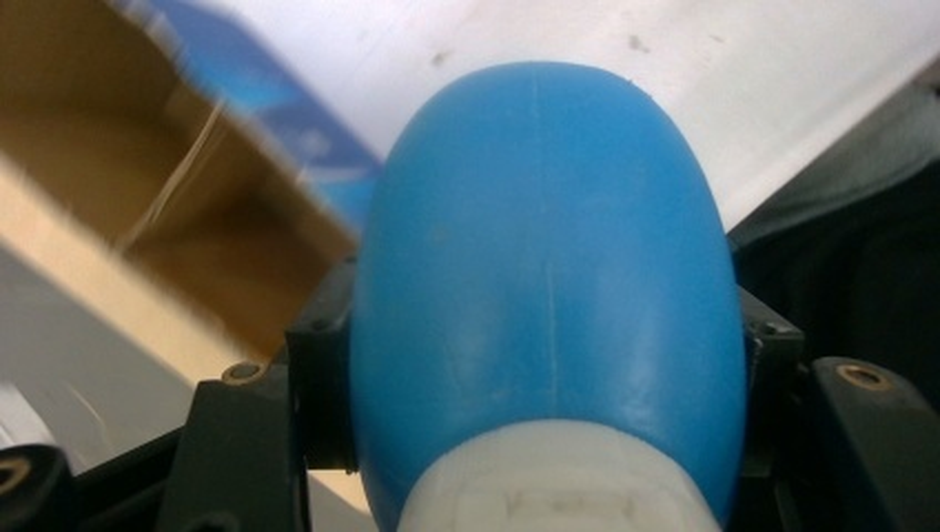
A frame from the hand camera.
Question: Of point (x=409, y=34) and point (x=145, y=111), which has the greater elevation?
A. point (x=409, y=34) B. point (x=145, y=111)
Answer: B.

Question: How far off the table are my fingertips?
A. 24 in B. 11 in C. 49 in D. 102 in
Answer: B.

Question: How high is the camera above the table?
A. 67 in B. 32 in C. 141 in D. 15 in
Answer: D.

